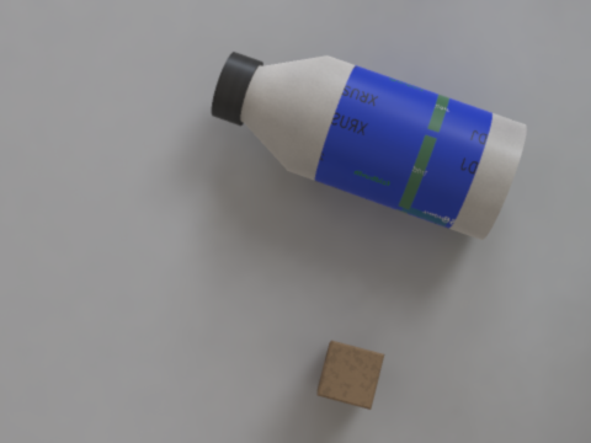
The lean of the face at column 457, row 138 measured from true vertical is 81°.
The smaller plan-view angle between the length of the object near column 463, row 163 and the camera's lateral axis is 20°.
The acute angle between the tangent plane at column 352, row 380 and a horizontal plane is 0°.
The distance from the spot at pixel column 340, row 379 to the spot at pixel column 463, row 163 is 10.0 cm.
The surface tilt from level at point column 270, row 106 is 35°.
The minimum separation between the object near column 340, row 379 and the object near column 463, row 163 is 6.1 cm.
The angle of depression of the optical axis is 81°.
